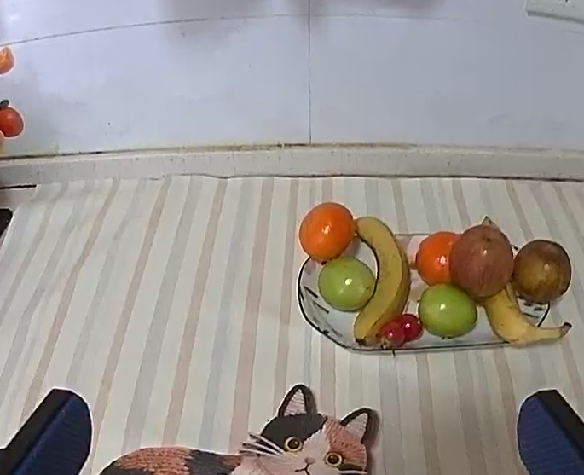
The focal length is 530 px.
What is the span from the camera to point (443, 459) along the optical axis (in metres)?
0.429

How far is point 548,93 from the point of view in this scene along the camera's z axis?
24.68 inches

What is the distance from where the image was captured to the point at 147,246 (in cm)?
63.6

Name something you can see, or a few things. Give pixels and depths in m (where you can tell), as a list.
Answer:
- reddish apple (482,259): 0.470 m
- brown fruit (543,268): 0.487 m
- glass fruit plate (469,340)

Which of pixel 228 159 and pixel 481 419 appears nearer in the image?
pixel 481 419

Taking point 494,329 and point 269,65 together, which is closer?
point 494,329

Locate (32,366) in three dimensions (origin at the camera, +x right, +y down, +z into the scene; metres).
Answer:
(-0.284, 0.140, 0.511)

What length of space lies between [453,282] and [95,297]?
40.0 centimetres

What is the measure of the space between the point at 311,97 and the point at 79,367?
42.8 cm

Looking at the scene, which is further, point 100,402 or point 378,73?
point 378,73

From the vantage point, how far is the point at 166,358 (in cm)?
52.1

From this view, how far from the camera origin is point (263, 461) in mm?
436

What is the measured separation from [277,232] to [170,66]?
25.1 centimetres

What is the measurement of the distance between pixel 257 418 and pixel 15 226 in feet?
1.487

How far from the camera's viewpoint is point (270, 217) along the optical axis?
26.25 inches

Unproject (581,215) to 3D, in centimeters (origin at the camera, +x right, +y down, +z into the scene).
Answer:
(40.5, -3.2, 65.2)

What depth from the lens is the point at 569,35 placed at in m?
0.563

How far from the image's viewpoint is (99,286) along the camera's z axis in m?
0.591
